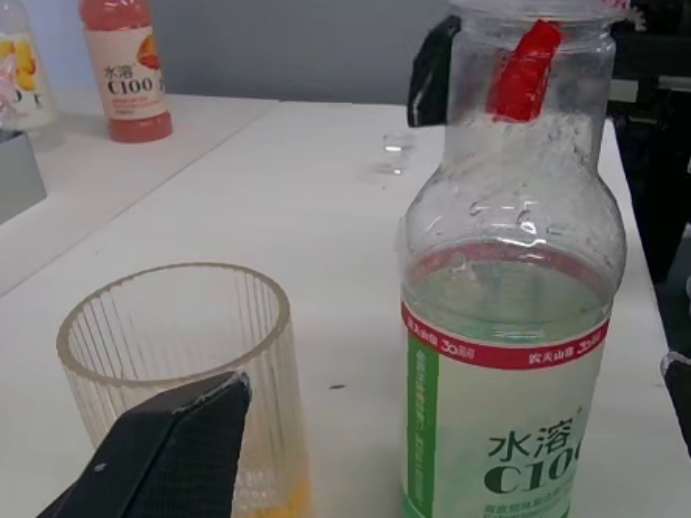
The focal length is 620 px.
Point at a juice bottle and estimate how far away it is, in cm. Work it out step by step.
Pixel: (115, 19)
Opposite edges: (90, 53), (154, 39)
Size in the image = √((154 - 90)² + (53 - 39)²) = 66 px
Real size ≈ 6.0 cm
Distance from the camera = focal length · real size / size in the image = 620 · 6.0 / 66 = 56.4 cm
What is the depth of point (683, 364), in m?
0.093
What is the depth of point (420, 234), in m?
0.165
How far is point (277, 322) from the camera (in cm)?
18.8
